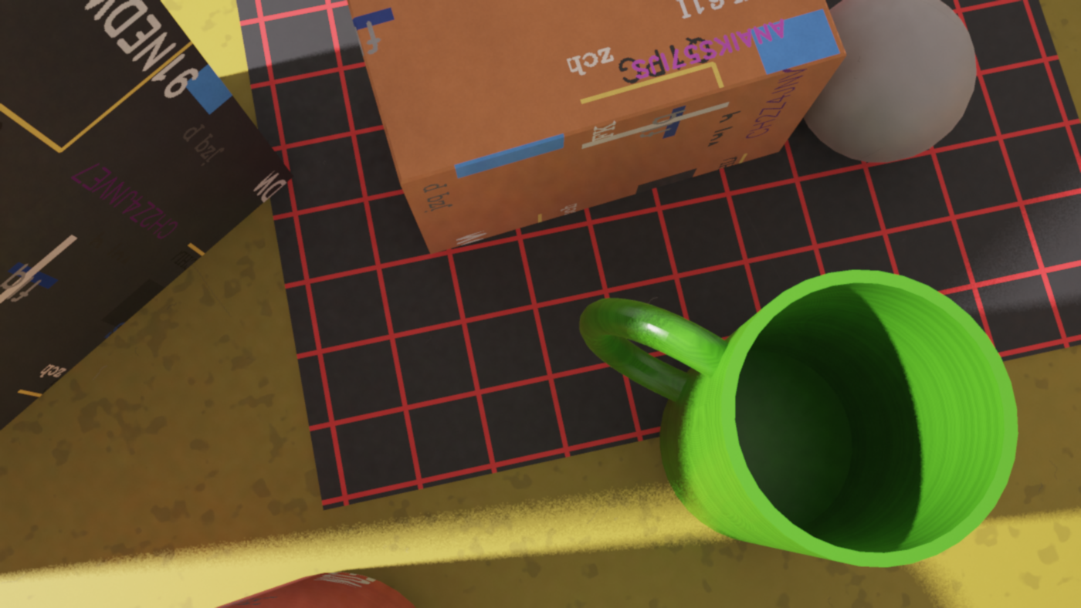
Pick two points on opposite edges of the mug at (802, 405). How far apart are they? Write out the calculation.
Real size ≈ 6.0 cm
Edges: (789, 289), (819, 557)
Size in pixels = √((819 - 789)² + (557 - 289)²) = 270 px
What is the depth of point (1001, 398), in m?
0.22
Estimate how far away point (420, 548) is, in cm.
32.7
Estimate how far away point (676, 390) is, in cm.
30.5
